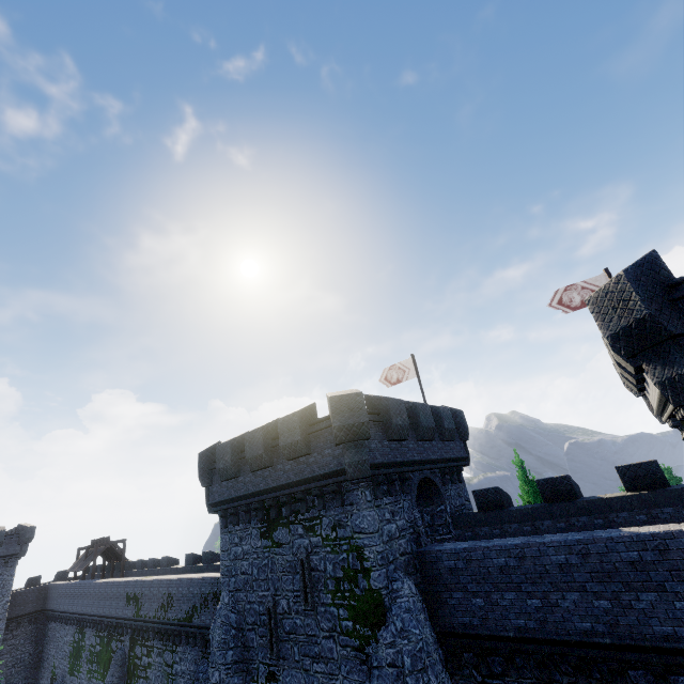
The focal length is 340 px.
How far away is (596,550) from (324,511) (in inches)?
355

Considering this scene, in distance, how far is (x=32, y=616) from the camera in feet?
133

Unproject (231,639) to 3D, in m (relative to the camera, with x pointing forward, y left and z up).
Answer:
(15.14, 4.90, -13.18)

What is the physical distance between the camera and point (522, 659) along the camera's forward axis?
11.2m

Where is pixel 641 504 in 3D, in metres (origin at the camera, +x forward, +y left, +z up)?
(12.40, -10.87, -5.91)

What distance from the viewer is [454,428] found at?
19.0m

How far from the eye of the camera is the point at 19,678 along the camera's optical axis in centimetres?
3841

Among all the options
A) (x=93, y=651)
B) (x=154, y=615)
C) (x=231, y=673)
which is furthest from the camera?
(x=93, y=651)

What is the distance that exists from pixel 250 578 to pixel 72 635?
36.4 metres

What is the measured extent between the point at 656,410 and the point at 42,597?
207ft

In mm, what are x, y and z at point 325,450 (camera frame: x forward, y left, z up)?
(13695, 663, -4344)

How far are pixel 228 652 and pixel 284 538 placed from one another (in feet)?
18.6

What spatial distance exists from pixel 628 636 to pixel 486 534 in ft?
20.4

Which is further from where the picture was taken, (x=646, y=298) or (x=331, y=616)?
(x=331, y=616)

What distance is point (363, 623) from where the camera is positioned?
11.6 m

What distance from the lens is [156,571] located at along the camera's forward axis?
33.8 meters

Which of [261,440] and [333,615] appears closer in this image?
[333,615]

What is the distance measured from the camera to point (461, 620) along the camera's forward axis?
12156mm

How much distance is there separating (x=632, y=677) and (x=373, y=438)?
383 inches

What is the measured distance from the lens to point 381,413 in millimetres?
15008

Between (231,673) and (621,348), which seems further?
(231,673)

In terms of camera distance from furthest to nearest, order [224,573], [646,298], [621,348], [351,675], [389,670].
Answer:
[224,573], [351,675], [389,670], [621,348], [646,298]

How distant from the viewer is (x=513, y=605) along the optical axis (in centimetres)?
1126
